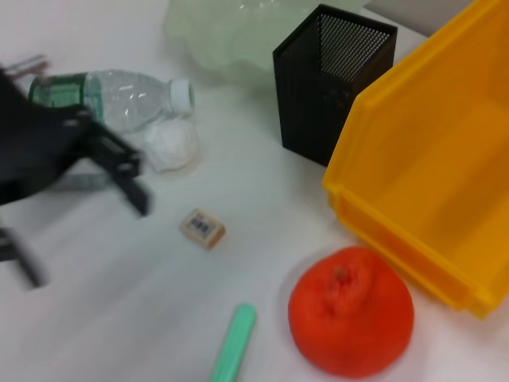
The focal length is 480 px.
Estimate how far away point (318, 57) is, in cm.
43.6
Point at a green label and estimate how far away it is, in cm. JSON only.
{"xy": [67, 91], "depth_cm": 45.5}
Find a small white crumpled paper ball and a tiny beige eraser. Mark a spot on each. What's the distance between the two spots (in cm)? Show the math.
Small white crumpled paper ball: pixel (172, 145), depth: about 43.0 cm
Tiny beige eraser: pixel (203, 228), depth: about 40.4 cm
Difference across the image: about 7.8 cm
Depth difference = 43.0 - 40.4 = 2.6 cm
Distance = sqrt(difference across the image^2 + depth difference^2) = sqrt(7.8^2 + 2.6^2) = 8.2 cm
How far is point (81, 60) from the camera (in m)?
0.573
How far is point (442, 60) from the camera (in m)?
0.361
